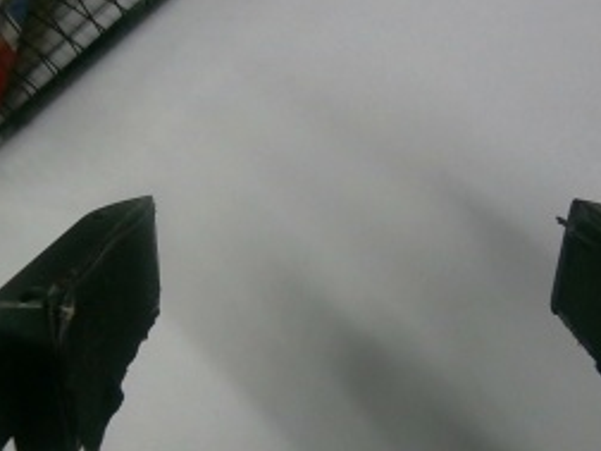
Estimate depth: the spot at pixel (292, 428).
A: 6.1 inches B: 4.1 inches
A
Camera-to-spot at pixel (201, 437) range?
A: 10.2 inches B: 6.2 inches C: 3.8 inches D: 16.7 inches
B
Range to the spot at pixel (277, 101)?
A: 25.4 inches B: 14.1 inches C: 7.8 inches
C
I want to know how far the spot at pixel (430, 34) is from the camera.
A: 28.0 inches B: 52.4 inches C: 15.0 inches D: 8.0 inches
D
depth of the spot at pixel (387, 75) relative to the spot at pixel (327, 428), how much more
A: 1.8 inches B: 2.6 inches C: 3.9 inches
A
